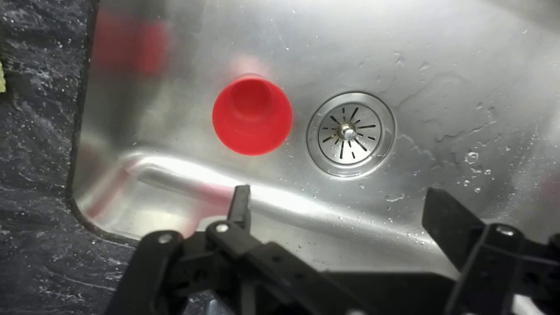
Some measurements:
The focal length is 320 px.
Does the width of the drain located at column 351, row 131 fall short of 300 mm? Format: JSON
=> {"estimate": true}
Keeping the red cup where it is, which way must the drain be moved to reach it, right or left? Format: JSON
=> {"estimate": "left"}
